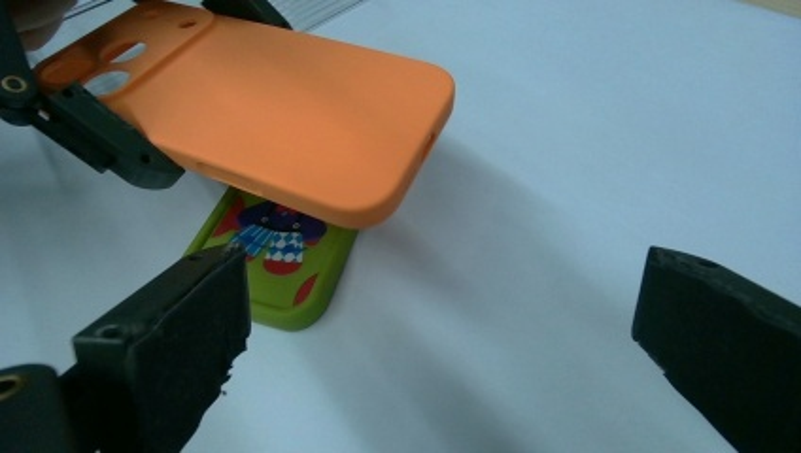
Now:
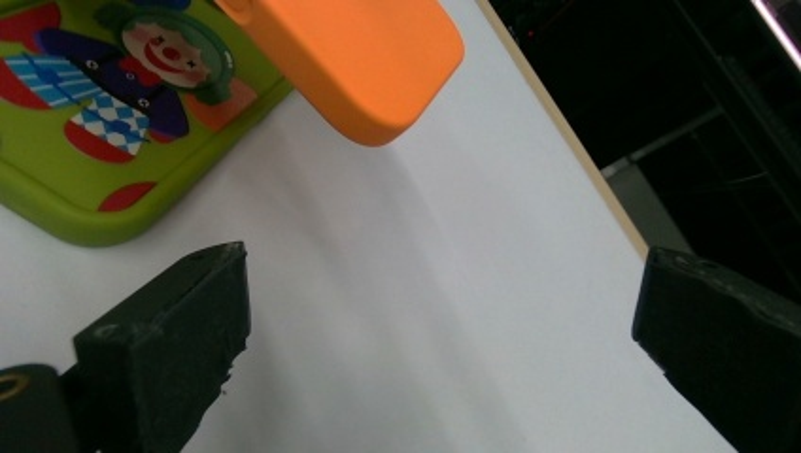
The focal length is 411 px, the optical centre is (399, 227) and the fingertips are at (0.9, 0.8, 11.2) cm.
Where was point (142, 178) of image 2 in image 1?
[309, 274]
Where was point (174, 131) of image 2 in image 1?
[318, 234]
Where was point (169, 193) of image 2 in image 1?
[327, 276]
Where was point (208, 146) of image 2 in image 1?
[341, 234]
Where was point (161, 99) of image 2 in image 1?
[304, 218]
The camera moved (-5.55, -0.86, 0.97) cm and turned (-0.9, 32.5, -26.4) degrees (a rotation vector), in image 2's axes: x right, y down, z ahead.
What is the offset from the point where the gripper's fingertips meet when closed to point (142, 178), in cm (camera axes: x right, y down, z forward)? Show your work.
Same point in image 1: (309, 274)
Lens distortion: small
Without the rotation = (309, 274) rotated by (0.9, -32.5, 26.4) degrees = (-16, 154)
Parallax in x = -16 - 142 = -158 px
Pixels from centre = -16 - 399 = -415 px
Depth = (focal length · move right - pixels from centre · move ahead) / parallax = (411 · (-5.55) - (-415) · 0.97) / (-158) = (-2281.05 - (-402.55)) / (-158) = -1878.5 / (-158) = 11.9 cm
Right of the camera = (x - centre x) · depth / focal length = (142 - 399) · 11.9 / 411 = -7.4 cm
Down from the camera = (y - centre y) · depth / focal length = (178 - 227) · 11.9 / 411 = -1.4 cm
Offset = (right, down, depth) - fingertips = (-7.4, -1.4, 11.9) - (0.9, 0.8, 11.2) = (-8.3, -2.2, 0.7) cm
Is that point where the fingertips would close? no
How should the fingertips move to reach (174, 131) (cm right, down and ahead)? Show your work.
Same point in image 1: (318, 234)
Lens distortion: small
Without the rotation = (318, 234) rotated by (0.9, -32.5, 26.4) degrees = (28, 113)
Parallax in x = 28 - 174 = -146 px
Pixels from centre = 28 - 399 = -371 px
Depth = (focal length · move right - pixels from centre · move ahead) / parallax = (411 · (-5.55) - (-371) · 0.97) / (-146) = (-2281.05 - (-359.87)) / (-146) = -1921.18 / (-146) = 13.2 cm
Right of the camera = (x - centre x) · depth / focal length = (174 - 399) · 13.2 / 411 = -7.2 cm
Down from the camera = (y - centre y) · depth / focal length = (131 - 227) · 13.2 / 411 = -3.1 cm
Offset = (right, down, depth) - fingertips = (-7.2, -3.1, 13.2) - (0.9, 0.8, 11.2) = (-8.1, -3.9, 2.0) cm
Is that point where the fingertips would close? no
